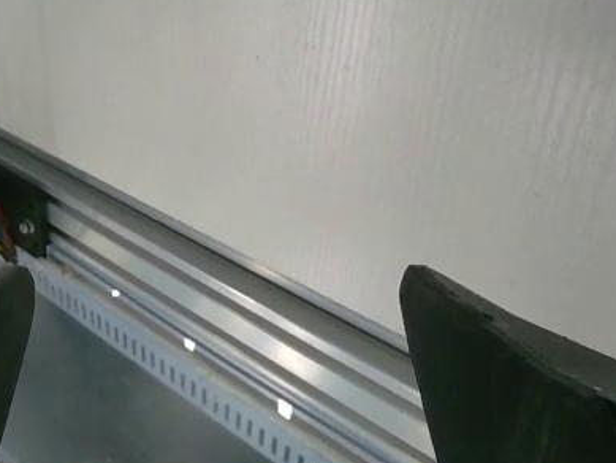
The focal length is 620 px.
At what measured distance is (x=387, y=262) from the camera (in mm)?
326

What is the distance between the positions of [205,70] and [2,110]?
0.805 ft

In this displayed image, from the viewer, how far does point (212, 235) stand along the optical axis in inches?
15.57

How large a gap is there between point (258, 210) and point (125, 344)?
0.220 m

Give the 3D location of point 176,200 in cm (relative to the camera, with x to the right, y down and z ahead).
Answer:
(-8.7, -2.0, 40.2)

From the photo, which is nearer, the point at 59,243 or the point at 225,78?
the point at 225,78

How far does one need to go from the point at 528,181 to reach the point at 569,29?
0.063 m

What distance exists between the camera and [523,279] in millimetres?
288

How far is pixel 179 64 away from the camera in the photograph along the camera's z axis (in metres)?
0.348

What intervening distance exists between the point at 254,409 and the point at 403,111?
25.0cm

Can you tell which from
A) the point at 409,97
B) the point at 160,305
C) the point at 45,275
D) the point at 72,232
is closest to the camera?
the point at 409,97

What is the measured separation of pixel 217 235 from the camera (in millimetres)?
393

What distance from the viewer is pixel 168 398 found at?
1.657 feet

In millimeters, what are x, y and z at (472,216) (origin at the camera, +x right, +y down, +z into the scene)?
(73, -7, 288)

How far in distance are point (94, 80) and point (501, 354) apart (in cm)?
36.4

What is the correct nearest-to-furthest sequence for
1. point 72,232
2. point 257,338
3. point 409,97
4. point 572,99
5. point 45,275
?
point 572,99 → point 409,97 → point 257,338 → point 72,232 → point 45,275

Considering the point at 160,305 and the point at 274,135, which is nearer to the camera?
the point at 274,135

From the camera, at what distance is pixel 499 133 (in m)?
0.263

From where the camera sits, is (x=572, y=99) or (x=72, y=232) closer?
(x=572, y=99)

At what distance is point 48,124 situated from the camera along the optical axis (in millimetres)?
453

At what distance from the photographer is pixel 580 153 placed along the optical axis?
24.9cm

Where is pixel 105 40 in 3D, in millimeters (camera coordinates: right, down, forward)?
(-129, -121, 375)

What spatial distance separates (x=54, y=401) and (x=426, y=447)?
17.58 inches
